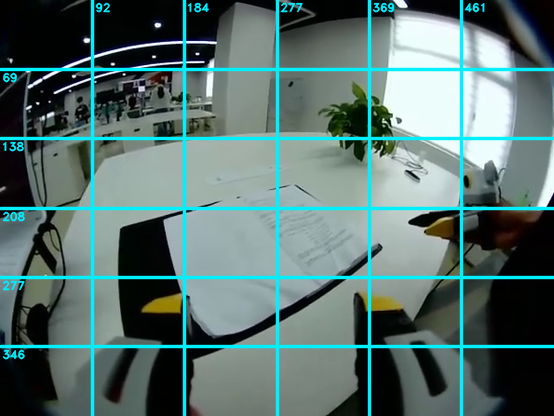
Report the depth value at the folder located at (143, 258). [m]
Around 0.29 metres
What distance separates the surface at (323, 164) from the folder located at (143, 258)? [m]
Around 0.72 metres
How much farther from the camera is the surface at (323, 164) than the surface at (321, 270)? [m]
Around 0.48 metres
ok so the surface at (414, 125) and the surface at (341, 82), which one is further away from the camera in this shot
The surface at (341, 82)
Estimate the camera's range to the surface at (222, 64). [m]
Around 2.26 metres
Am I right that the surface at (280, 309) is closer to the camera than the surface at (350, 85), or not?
Yes
